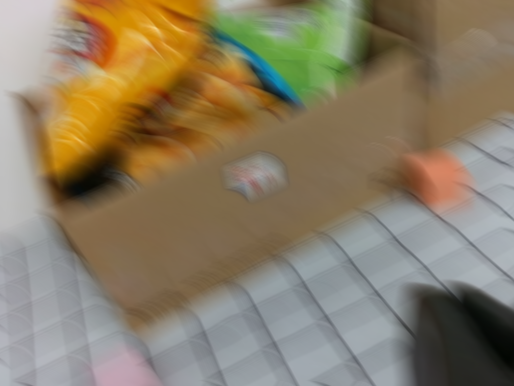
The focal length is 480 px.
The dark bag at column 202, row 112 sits 39 centimetres from the camera.
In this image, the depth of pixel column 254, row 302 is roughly 42 centimetres.
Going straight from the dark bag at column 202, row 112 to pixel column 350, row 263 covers 19 centimetres.
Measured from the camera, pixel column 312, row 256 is 45 centimetres away.
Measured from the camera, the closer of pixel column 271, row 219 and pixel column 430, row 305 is pixel column 430, row 305.
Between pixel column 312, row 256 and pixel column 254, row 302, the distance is 7 centimetres.
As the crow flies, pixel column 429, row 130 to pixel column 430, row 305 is 41 centimetres.
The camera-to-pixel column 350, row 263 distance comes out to 43 centimetres.
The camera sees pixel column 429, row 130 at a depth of 48 centimetres.
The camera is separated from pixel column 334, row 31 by 42 centimetres.
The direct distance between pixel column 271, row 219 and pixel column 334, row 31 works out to 17 centimetres.
